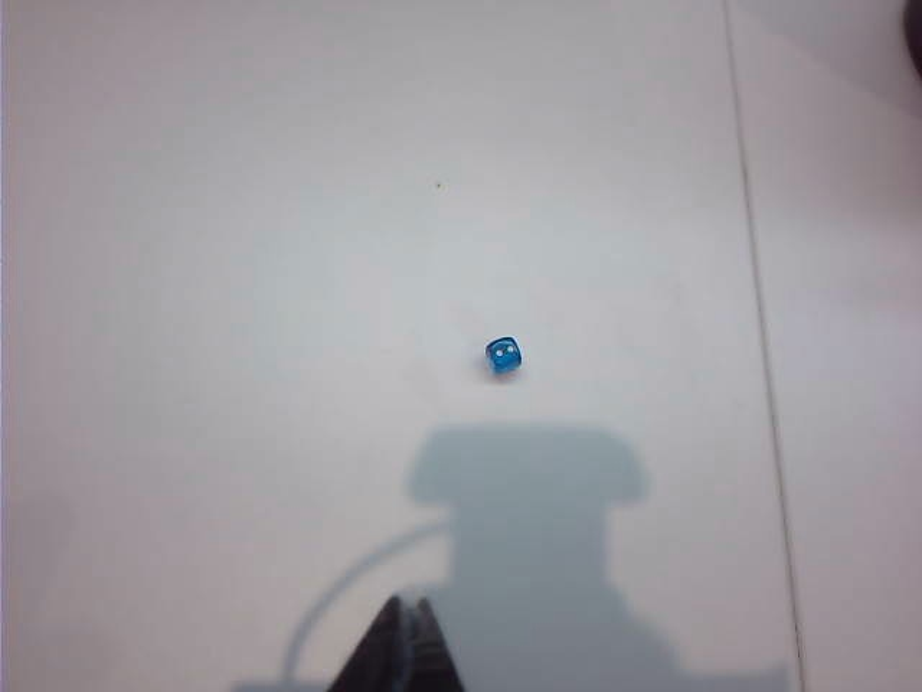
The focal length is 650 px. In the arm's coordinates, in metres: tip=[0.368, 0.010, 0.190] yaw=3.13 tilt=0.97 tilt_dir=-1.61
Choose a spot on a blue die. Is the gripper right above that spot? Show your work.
Blue die: at (504, 353)
Spot straight below the gripper: (430, 622)
Offset right in the image ≈ 0.025 m
Offset up in the image ≈ 0.097 m
Image right, in the arm's axes = (cos(yaw), sin(yaw)) = (cos(3.13), sin(3.13)) = (-1.000, 0.012)
Image up, in the arm's axes = (-sin(yaw), cos(yaw)) = (-0.012, -1.000)
Move = offset right × image right + offset up × image up = 0.025 × (-1.000, 0.012) + 0.097 × (-0.012, -1.000) = (-0.026, -0.097) m
Goal = tip + move = (0.368, 0.010) + (-0.026, -0.097) = (0.342, -0.087) m
Length of the move = √((-0.026)² + (-0.097)²) = 0.100 m
Lined up (within 0.02 m)? 0.100 ≥ 0.02, so no
